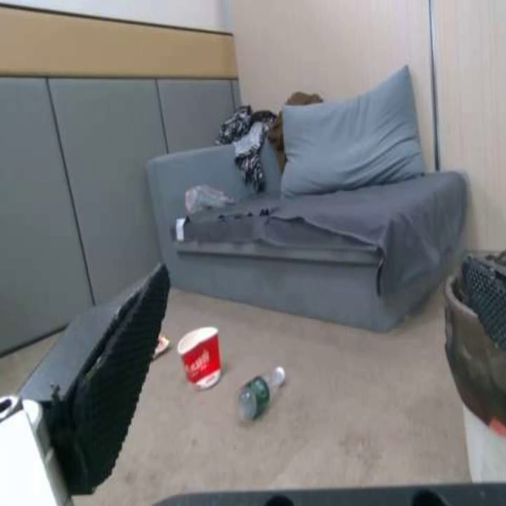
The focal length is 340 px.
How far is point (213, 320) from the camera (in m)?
1.349
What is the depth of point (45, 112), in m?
1.521
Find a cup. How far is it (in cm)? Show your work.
Pixel: (200, 357)
Edge pixels: (182, 360), (220, 356)
Size in pixels = √((220 − 182)² + (360 − 356)²) = 38 px
Physical size ≈ 10.0 cm
Distance from the camera = focal length × physical size / size in pixels = 340 × 10.0 / 38 = 89.5 cm
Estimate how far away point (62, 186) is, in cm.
157.2
